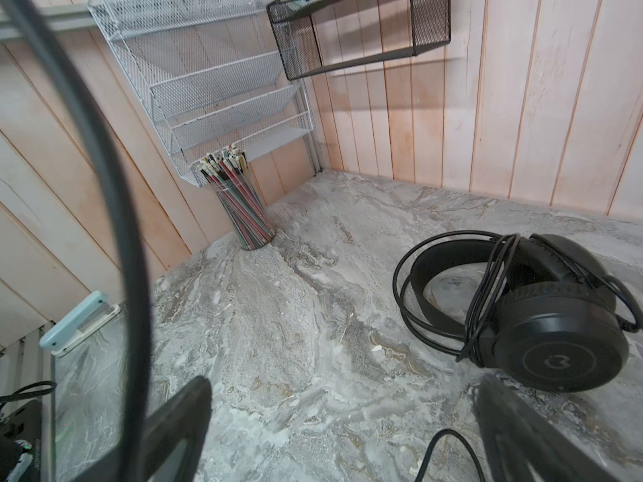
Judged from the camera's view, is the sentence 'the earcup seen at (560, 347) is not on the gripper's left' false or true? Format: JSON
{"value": "true"}
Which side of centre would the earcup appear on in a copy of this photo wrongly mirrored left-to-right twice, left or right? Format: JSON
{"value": "right"}
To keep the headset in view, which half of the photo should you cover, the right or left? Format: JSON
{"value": "left"}
